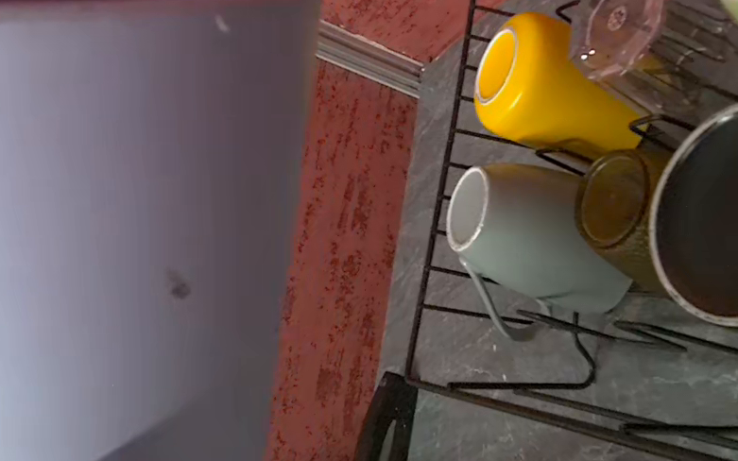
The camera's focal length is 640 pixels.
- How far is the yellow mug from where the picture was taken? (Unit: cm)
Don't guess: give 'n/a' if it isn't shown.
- Its depth is about 38.8 cm.
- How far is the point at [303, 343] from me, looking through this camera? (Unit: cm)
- Around 81.0 cm.
